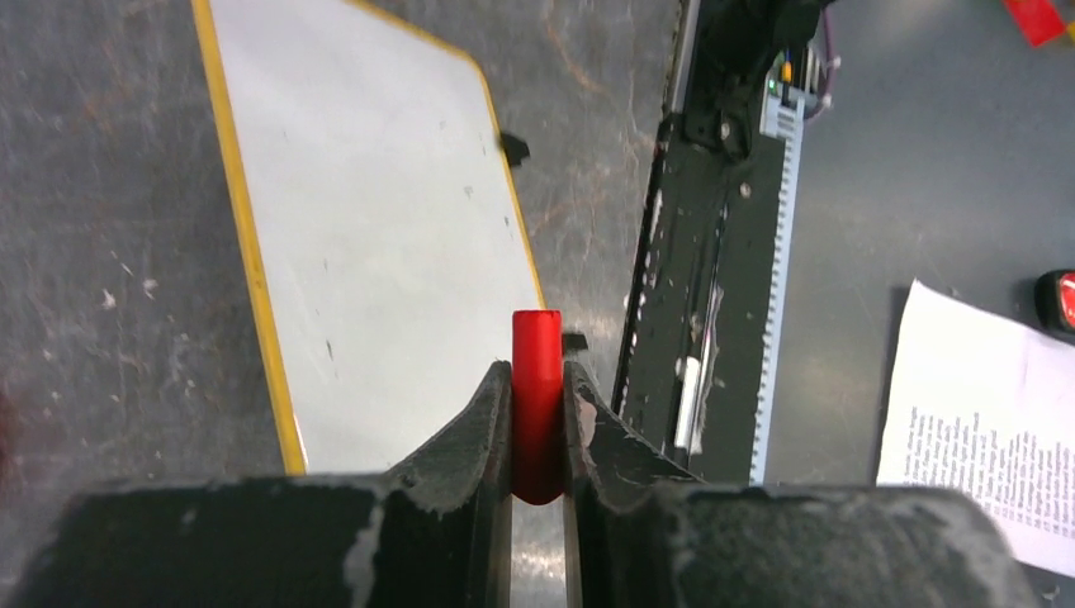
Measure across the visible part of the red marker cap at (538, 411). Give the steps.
Physical span: about 4.1 cm
Endpoints: (538, 504), (540, 309)
Span in pixels = sqrt((540 - 538)^2 + (504 - 309)^2) = 195 px
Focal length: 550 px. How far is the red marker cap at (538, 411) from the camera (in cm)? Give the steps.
Depth = focal length * physical span / span in pixels = 550 * 4.1 / 195 = 11.6 cm
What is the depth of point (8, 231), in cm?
34.9
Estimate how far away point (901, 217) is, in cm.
51.2
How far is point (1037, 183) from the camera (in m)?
0.56
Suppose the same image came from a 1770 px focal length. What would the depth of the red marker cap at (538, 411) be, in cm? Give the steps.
Depth = focal length * physical span / span in pixels = 1770 * 4.1 / 195 = 37.2 cm
